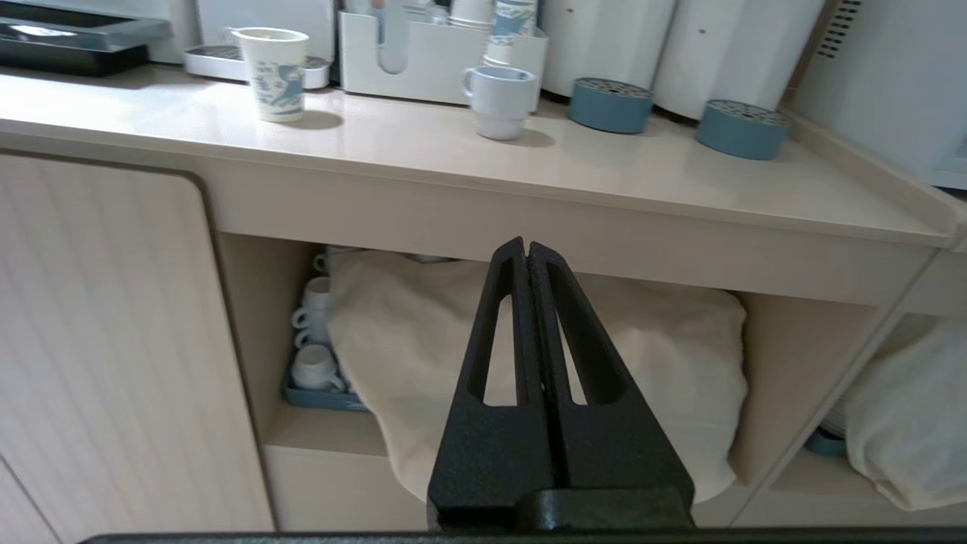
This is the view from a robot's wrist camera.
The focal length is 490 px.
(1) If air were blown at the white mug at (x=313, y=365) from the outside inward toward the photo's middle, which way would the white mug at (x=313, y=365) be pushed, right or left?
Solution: Right.
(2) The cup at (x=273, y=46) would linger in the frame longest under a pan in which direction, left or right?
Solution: Left.
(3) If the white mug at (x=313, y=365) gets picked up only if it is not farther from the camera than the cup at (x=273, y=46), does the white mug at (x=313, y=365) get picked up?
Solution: No.
